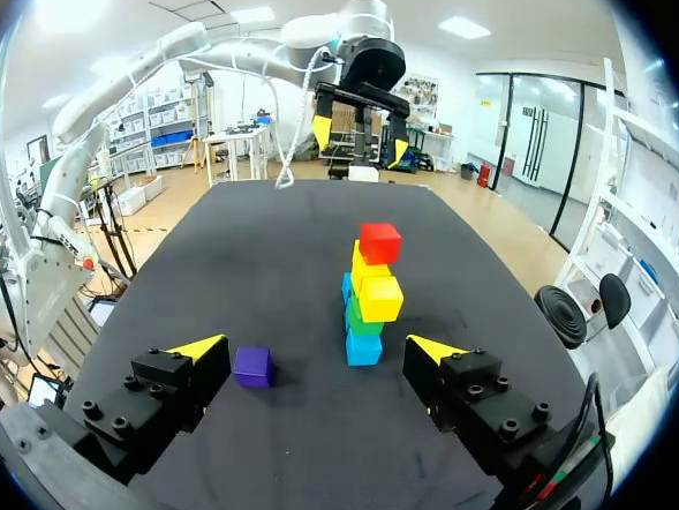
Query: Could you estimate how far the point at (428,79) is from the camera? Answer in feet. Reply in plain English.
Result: It's roughly 11ft from the lens.
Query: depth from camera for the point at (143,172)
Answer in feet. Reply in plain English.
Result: It's 11ft away.
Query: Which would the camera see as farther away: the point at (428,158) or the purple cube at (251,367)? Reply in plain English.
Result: The point at (428,158) is further.
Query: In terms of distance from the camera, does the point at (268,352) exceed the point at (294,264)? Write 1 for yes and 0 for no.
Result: 0
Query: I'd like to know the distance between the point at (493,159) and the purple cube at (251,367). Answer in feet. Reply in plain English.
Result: Straight line: 16ft.
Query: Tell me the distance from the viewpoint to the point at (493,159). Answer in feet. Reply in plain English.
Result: The depth is 12ft.
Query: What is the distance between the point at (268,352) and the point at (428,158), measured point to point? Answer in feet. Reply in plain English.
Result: My estimate is 15ft.
